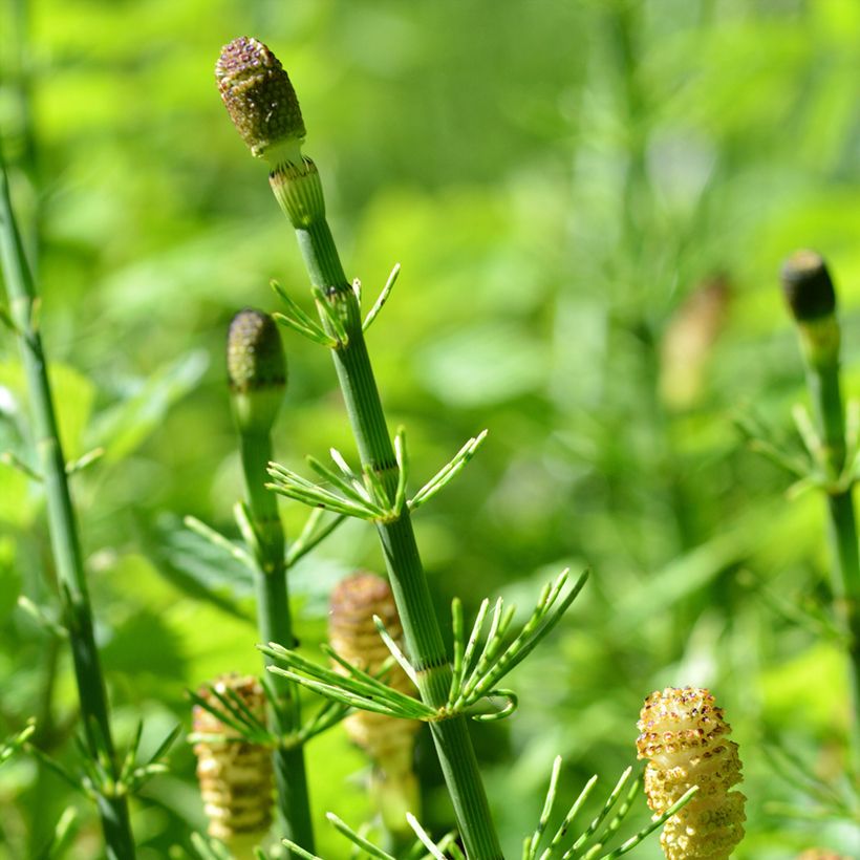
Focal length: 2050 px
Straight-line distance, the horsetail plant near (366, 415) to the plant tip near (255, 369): 3.6 cm.
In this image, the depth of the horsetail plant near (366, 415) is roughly 29.2 cm.
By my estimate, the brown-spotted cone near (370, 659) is 33.5 cm from the camera.
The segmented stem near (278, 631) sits 32.4 cm from the camera.
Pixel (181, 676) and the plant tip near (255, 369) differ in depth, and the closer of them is the plant tip near (255, 369).
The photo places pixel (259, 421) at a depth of 32.3 cm.
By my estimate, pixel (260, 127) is 29.1 cm from the camera.
